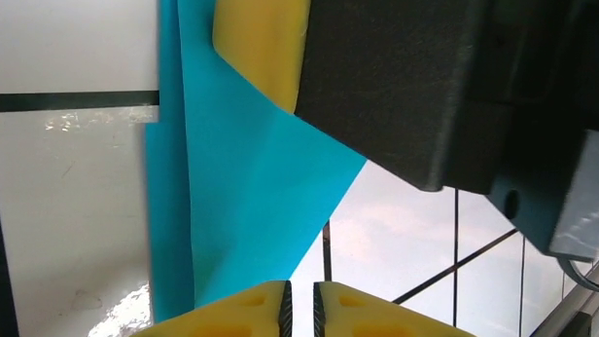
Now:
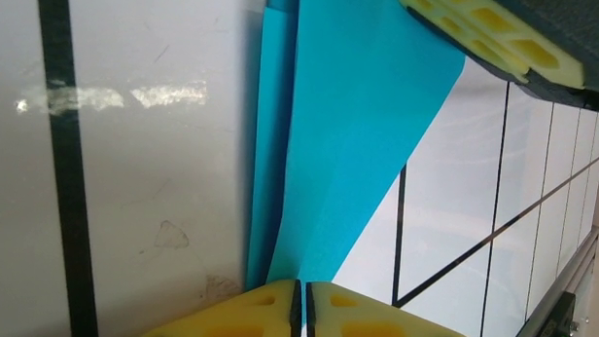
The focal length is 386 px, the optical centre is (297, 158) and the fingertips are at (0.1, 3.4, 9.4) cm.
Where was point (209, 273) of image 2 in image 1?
[122, 323]
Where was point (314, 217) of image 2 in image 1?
[224, 274]
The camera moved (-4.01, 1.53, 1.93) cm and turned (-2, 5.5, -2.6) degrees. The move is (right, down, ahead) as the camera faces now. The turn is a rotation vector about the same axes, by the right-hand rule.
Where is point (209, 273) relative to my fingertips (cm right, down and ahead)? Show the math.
Match in image 1: (122, 323)
Lens distortion: small
Corrected for the turn = (122, 323) rotated by (2, -5.5, 2.6) degrees = (71, 306)
Parallax in x = 71 - 209 = -138 px
Pixels from centre = 71 - 297 = -226 px
Depth = (focal length * move right - pixels from centre * move ahead) / parallax = (386 * (-4.01) - (-226) * 1.93) / (-138) = (-1547.86 - (-436.18)) / (-138) = -1111.68 / (-138) = 8.1 cm
Right of the camera = (x - centre x) * depth / focal length = (209 - 297) * 8.1 / 386 = -1.8 cm
Down from the camera = (y - centre y) * depth / focal length = (273 - 158) * 8.1 / 386 = 2.4 cm
From the fingertips = (right, down, depth) - fingertips = (-1.8, 2.4, 8.1) - (0.1, 3.4, 9.4) = (-1.9, -1.0, -1.3) cm
Between the fingers? maybe
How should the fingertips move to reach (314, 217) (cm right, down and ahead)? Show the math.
Match in image 1: (224, 274)
Lens distortion: small
Corrected for the turn = (224, 274) rotated by (2, -5.5, 2.6) degrees = (181, 258)
Parallax in x = 181 - 314 = -133 px
Pixels from centre = 181 - 297 = -116 px
Depth = (focal length * move right - pixels from centre * move ahead) / parallax = (386 * (-4.01) - (-116) * 1.93) / (-133) = (-1547.86 - (-223.88)) / (-133) = -1323.98 / (-133) = 10.0 cm
Right of the camera = (x - centre x) * depth / focal length = (314 - 297) * 10.0 / 386 = 0.4 cm
Down from the camera = (y - centre y) * depth / focal length = (217 - 158) * 10.0 / 386 = 1.5 cm
From the fingertips = (right, down, depth) - fingertips = (0.4, 1.5, 10.0) - (0.1, 3.4, 9.4) = (0.3, -1.9, 0.6) cm
Between the fingers? maybe
